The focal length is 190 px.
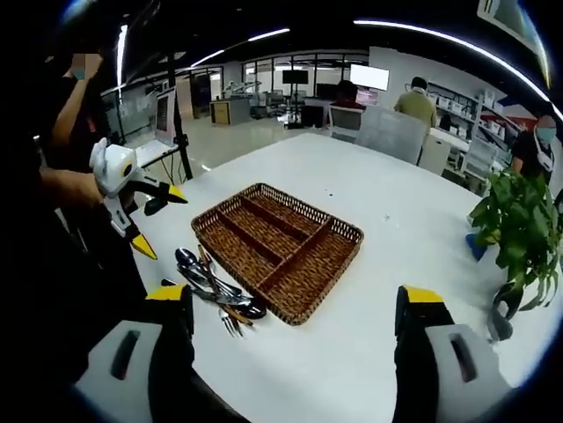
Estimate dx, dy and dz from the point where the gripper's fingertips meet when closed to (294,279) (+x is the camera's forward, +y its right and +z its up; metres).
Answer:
(0.229, -0.008, -0.095)

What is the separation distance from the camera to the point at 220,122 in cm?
480.6

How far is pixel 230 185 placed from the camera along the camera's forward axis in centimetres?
65.4

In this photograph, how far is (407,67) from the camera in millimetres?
3191

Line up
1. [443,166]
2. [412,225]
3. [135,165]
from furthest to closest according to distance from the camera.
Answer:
[443,166] > [412,225] > [135,165]

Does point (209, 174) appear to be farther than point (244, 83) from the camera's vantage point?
No

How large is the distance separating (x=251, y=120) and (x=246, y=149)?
260.5 cm

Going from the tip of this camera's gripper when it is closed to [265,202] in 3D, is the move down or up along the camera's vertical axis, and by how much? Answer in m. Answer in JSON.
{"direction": "up", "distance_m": 0.066}

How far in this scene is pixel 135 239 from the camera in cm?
21.3

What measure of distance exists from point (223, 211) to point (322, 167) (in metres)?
0.459

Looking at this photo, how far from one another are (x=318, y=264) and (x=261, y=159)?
608mm

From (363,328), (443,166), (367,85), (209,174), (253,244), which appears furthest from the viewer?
(367,85)

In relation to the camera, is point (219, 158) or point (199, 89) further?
point (199, 89)

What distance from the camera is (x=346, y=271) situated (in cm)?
37.4

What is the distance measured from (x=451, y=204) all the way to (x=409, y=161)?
0.428 meters

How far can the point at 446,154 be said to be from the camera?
1.878 metres

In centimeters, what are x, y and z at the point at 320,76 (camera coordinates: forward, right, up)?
(502.5, 92.4, 426.7)

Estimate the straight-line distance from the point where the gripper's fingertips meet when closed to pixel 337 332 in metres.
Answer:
0.230

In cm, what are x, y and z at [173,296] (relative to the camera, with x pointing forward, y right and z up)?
(7.7, -6.5, -4.9)

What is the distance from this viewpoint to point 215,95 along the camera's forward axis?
5.540 m

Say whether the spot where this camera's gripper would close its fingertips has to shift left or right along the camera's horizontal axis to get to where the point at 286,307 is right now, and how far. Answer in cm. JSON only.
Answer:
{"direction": "left", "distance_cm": 2.3}

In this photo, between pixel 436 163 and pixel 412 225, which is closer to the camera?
pixel 412 225

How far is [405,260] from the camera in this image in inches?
15.24

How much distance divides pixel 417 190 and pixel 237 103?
16.787ft

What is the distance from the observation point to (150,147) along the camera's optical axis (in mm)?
653

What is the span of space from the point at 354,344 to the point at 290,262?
0.206 meters

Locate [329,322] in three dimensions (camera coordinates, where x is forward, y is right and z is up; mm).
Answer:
(285, 67, -211)
